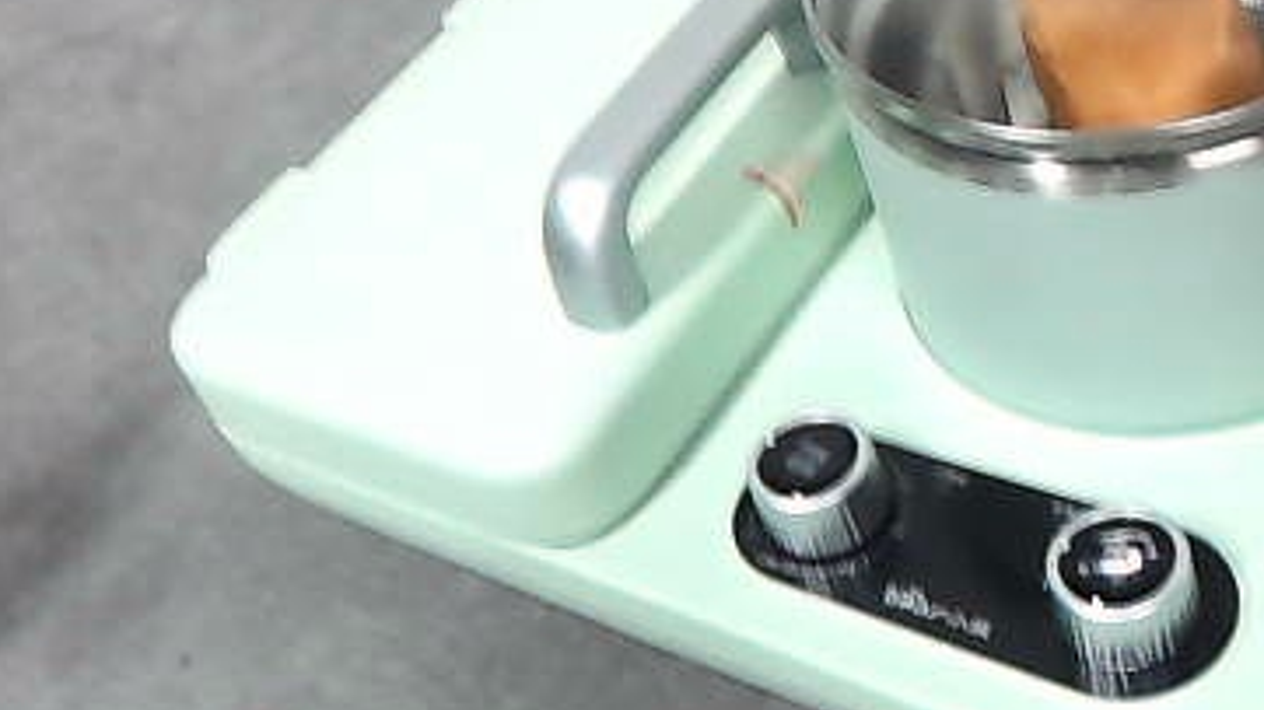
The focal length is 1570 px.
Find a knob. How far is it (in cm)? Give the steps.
Location: (814, 470)
Edges: (787, 424), (851, 552)
Span in pixels = sqrt((851 - 787)**2 + (552 - 424)**2) = 143 px
Physical span ~ 3.7 cm
Distance from the camera = focal length * physical span / span in pixels = 1570 * 3.7 / 143 = 40.6 cm
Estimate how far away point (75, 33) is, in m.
0.763
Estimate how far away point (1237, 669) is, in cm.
35.0
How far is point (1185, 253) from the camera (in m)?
0.346
